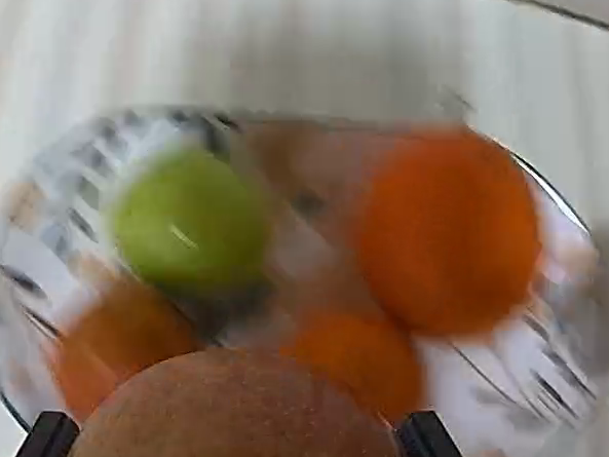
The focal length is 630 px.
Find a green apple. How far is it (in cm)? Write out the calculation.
Location: (192, 228)
Edges: (136, 177), (253, 281)
Size in the image = sqrt((253 - 136)^2 + (281 - 177)^2) = 157 px
True size ≈ 5.8 cm
Depth = focal length * true size / size in the image = 630 * 5.8 / 157 = 23.3 cm
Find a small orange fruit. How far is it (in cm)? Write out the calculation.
Location: (449, 214)
Edges: (434, 132), (458, 334)
Size in the image = sqrt((458 - 434)^2 + (334 - 132)^2) = 203 px
True size ≈ 7.4 cm
Depth = focal length * true size / size in the image = 630 * 7.4 / 203 = 23.0 cm
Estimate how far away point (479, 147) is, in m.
0.220
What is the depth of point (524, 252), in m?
0.214
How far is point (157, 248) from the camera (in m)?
0.221
